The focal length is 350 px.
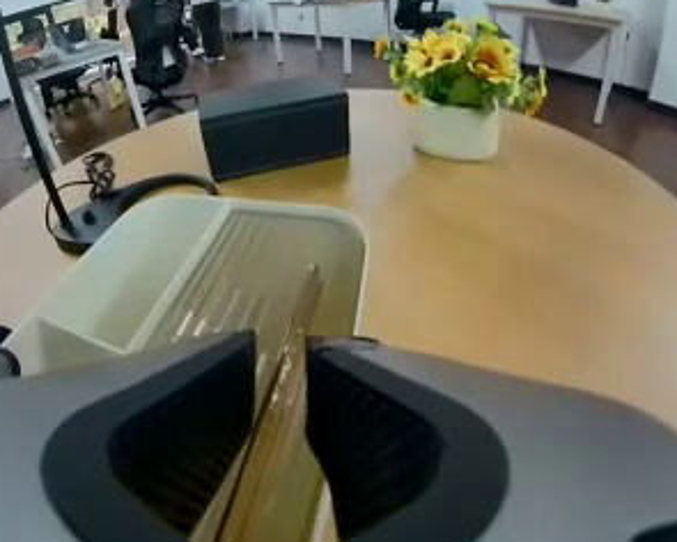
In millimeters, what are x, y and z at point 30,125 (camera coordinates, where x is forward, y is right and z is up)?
(259, -329, 135)

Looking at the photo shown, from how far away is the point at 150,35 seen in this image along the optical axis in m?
1.831

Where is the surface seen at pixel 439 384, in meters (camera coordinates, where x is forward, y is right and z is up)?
(0.082, 0.023, -0.026)

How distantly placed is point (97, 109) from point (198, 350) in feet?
12.908

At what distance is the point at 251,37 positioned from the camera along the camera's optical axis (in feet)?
14.201

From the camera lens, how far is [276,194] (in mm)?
404

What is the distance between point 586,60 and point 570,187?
3.389 metres

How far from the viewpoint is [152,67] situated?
79.10 inches

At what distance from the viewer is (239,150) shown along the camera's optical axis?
0.406 m

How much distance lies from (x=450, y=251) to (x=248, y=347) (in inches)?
10.60

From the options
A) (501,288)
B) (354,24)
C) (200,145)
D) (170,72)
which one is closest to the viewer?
(501,288)

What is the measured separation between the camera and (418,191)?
0.402m

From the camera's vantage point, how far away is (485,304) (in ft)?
0.967

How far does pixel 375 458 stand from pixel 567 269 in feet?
1.013

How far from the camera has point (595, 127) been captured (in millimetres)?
2054

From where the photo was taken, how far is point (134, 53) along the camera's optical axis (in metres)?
1.920

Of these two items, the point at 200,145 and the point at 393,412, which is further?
the point at 200,145

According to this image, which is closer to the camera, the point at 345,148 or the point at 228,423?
the point at 228,423

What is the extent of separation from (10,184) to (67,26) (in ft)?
4.703

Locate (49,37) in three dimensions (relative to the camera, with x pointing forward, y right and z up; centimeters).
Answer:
(164.8, -220.9, 164.1)

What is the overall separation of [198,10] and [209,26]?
249mm

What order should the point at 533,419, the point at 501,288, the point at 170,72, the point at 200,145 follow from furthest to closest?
the point at 170,72
the point at 200,145
the point at 501,288
the point at 533,419
